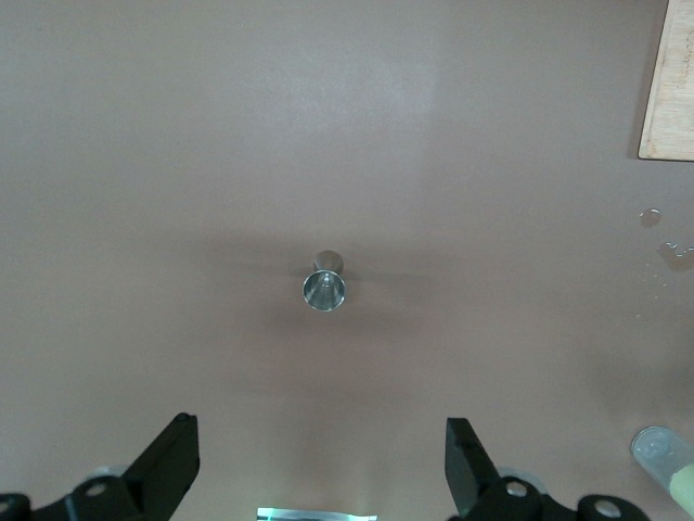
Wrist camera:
### From where this photo was taken, how far away is the steel jigger @ (323, 289)? Answer in a sentence.
The distance from the camera to the steel jigger @ (323, 289) is 483mm.

### From where this photo was taken, how far away is the spot at (505, 378)? Answer in a sentence.
The distance from the camera to the spot at (505, 378) is 638mm.

### From where this photo was taken, how far away is the spot at (502, 45)? Answer in a sentence.
The distance from the camera to the spot at (502, 45) is 514mm.

### From where this photo was taken, how far away is the spot at (421, 135)? Answer in a sentence.
The distance from the camera to the spot at (421, 135) is 540mm.

### From where this photo was taken, how far away is the spot at (382, 486)? Answer in a sentence.
The distance from the camera to the spot at (382, 486) is 683mm.

